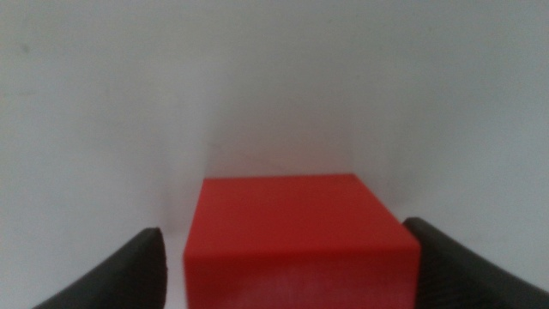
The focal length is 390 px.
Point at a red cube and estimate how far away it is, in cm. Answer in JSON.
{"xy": [300, 245], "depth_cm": 9.8}
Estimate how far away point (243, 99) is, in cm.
13.7
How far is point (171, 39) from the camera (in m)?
0.130
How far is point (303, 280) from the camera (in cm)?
9.6
